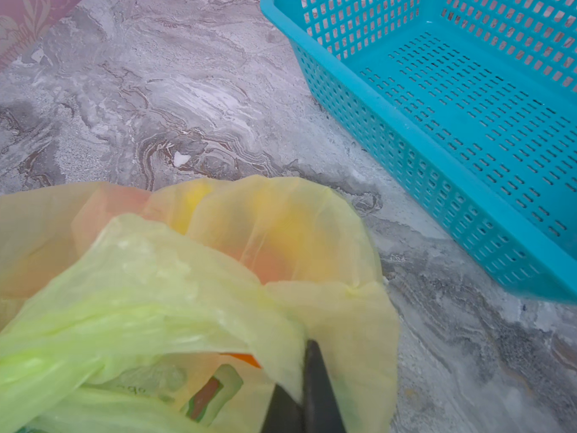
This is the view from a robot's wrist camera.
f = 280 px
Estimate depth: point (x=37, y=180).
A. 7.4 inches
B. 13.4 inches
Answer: B
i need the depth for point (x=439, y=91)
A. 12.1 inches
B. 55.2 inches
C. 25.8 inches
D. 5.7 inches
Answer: A
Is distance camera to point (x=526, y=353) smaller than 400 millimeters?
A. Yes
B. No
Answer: A
